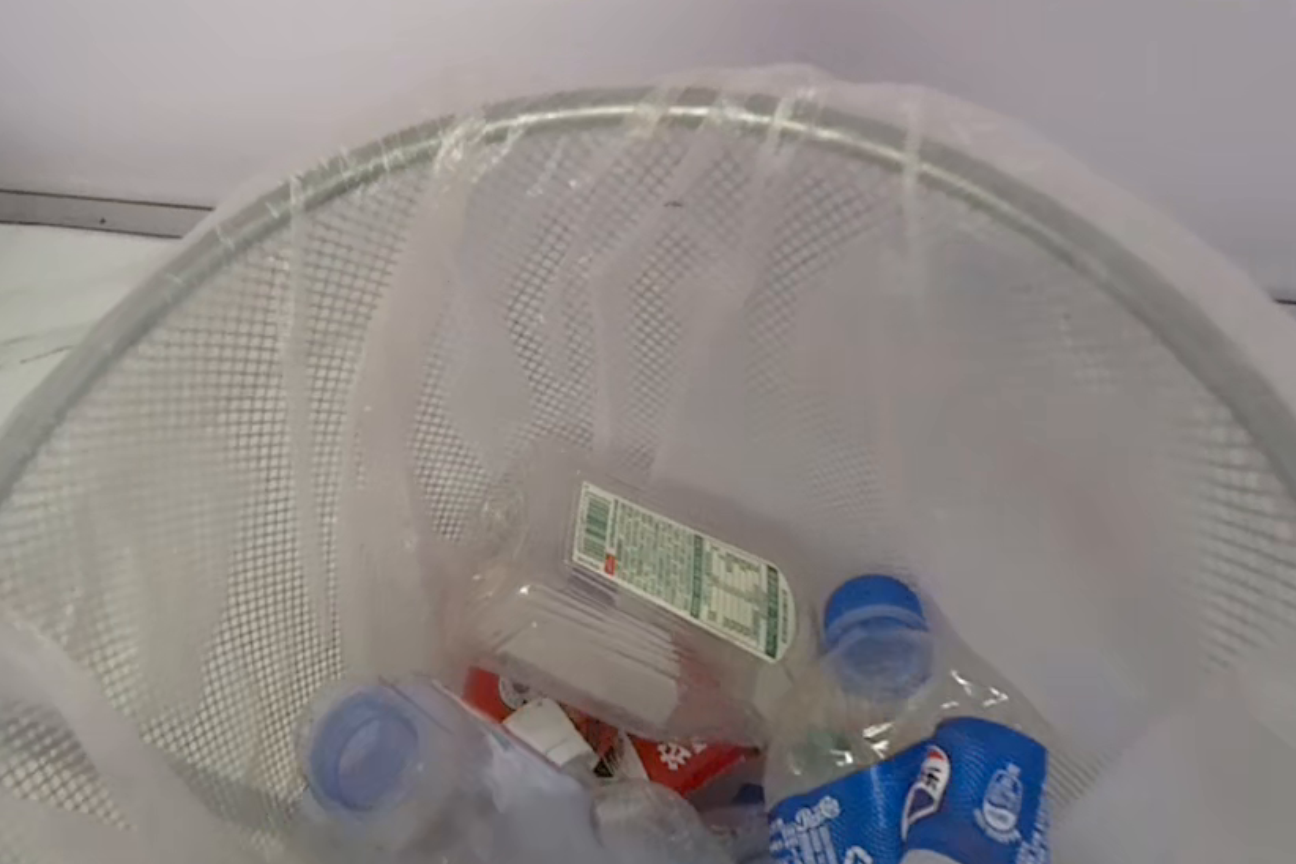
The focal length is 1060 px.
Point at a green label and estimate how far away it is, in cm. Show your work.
Location: (716, 585)
Edges: (576, 517), (794, 625)
Size in pixels = sqrt((794 - 576)^2 + (625 - 517)^2) = 243 px
Actual size: about 7.5 cm
Distance = focal length * actual size / size in pixels = 1060 * 7.5 / 243 = 32.7 cm
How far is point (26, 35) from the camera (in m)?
0.554
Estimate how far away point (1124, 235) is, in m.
0.184
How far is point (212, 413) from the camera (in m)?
0.246
